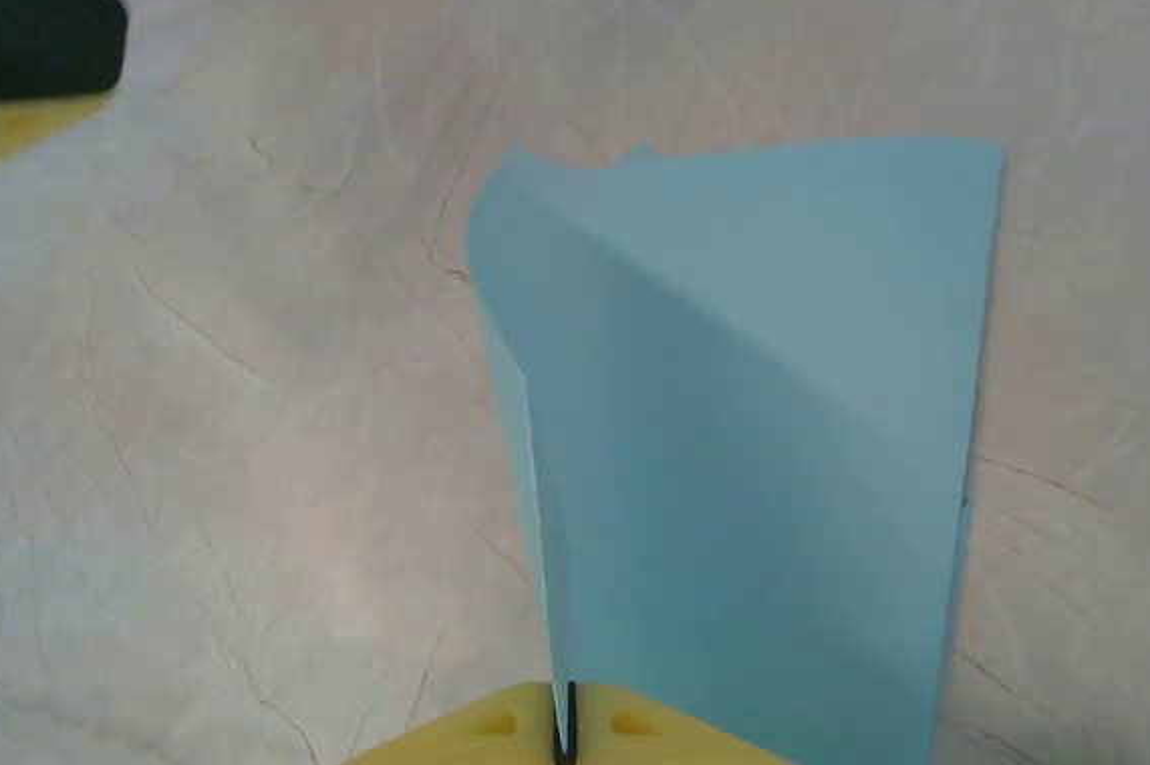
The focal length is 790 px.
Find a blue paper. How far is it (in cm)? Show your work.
Location: (738, 337)
Edges: (510, 443), (963, 489)
Apparent size = √((963 − 510)² + (489 − 443)²) = 455 px
Actual size ≈ 7.6 cm
Distance from the camera = focal length × actual size ÷ apparent size = 790 × 7.6 ÷ 455 = 13.2 cm
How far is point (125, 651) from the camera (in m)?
0.17
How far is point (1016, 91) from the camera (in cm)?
13.0
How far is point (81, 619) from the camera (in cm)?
18.6
